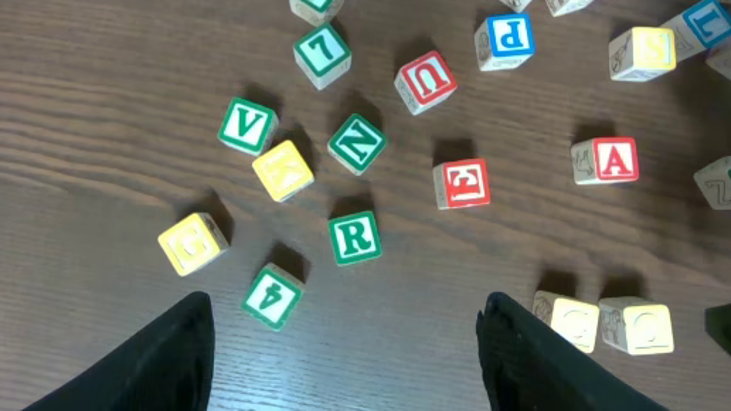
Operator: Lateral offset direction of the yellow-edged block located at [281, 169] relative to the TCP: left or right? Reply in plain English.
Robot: For alignment with the yellow-edged block located at [281, 169], the direction of travel is left.
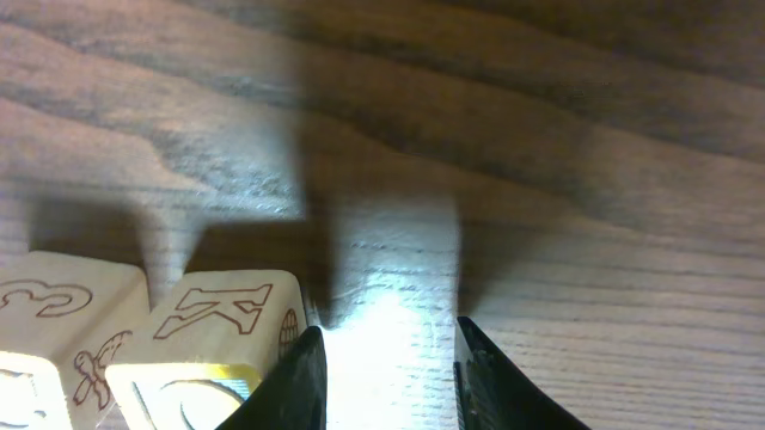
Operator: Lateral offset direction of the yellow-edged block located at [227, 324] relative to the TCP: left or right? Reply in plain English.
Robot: For alignment with the yellow-edged block located at [227, 324], the direction of travel is left.
